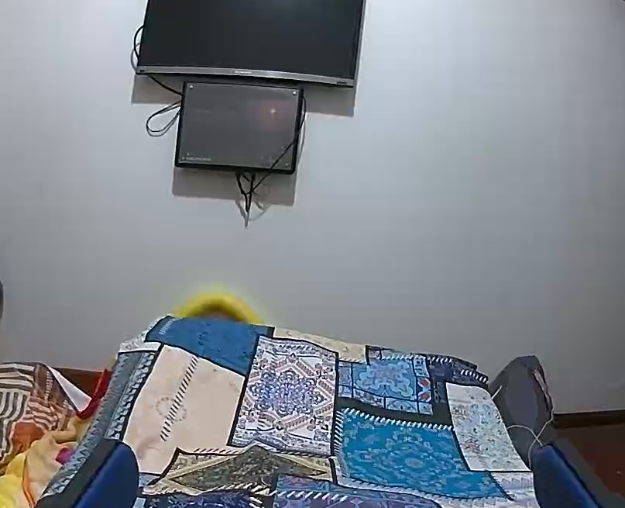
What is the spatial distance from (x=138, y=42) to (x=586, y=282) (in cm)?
194.9

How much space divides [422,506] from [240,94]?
1.309 m

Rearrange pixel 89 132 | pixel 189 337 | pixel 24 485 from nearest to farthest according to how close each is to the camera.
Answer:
pixel 24 485 → pixel 189 337 → pixel 89 132

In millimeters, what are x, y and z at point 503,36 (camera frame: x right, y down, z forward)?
(702, -843, 1564)

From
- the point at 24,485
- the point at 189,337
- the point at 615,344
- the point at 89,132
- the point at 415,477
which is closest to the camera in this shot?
the point at 24,485

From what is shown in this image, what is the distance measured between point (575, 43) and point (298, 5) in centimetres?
111.1

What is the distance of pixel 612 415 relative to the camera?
72.99 inches

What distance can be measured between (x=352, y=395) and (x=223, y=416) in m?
0.247

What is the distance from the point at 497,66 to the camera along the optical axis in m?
1.580

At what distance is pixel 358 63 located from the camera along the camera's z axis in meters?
1.487

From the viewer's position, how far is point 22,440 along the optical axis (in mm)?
798

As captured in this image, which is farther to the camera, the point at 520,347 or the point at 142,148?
the point at 520,347

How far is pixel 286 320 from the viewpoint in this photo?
5.434 ft

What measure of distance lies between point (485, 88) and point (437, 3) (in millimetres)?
362

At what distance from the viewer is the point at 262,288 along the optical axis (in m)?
1.631

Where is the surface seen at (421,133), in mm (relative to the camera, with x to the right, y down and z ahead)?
(374, -424, 1596)

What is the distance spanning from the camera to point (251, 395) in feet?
2.673

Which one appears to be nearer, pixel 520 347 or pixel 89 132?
pixel 89 132

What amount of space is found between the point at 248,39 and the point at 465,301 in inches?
47.25

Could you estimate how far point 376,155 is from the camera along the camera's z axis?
1595 mm

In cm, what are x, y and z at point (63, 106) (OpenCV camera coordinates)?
(-88.2, -54.2, 147.0)

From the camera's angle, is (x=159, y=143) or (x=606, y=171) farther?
(x=606, y=171)

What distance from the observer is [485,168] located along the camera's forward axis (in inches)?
64.26
